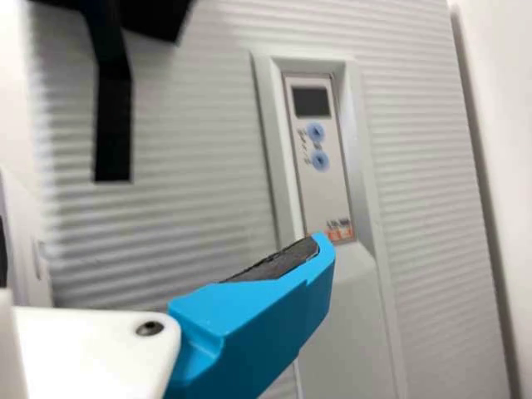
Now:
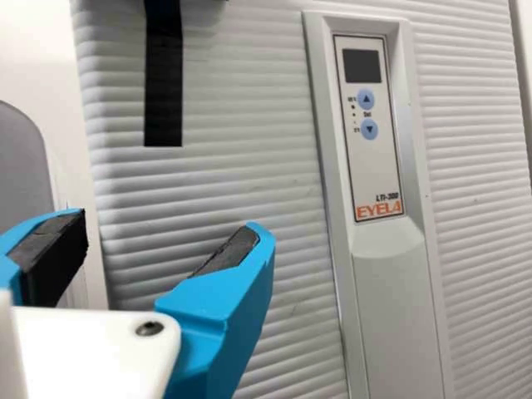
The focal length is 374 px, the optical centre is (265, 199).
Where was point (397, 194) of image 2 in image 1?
[348, 221]
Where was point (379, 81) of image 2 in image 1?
[328, 115]
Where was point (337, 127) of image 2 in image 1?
[287, 160]
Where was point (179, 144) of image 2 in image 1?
[130, 180]
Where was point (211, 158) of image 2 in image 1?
[161, 192]
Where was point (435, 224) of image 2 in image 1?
[387, 248]
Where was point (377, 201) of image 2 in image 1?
[329, 228]
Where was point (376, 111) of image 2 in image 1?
[326, 144]
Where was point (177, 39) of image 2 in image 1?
[126, 82]
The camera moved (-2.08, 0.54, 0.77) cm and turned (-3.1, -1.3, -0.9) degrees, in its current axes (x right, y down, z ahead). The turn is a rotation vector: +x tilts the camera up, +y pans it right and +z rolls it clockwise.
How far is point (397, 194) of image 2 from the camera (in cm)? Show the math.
Same point in image 1: (348, 221)
Lens distortion: small
Without the rotation = (348, 221) rotated by (3.1, 1.3, 0.9) degrees = (357, 202)
Disparity in x = 357 - 397 = -40 px
Pixels from centre = 357 - 265 = 92 px
Depth = (focal length * move right - pixels from centre * move ahead) / disparity = (374 * (-2.08) - 92 * 0.77) / (-40) = (-777.92 - 70.84) / (-40) = -848.76 / (-40) = 21.2 cm
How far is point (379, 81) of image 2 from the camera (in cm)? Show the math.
Same point in image 1: (328, 115)
Lens distortion: small
Without the rotation = (328, 115) rotated by (3.1, 1.3, 0.9) degrees = (339, 94)
Disparity in x = 339 - 379 = -40 px
Pixels from centre = 339 - 265 = 74 px
Depth = (focal length * move right - pixels from centre * move ahead) / disparity = (374 * (-2.08) - 74 * 0.77) / (-40) = (-777.92 - 56.98) / (-40) = -834.9 / (-40) = 20.9 cm
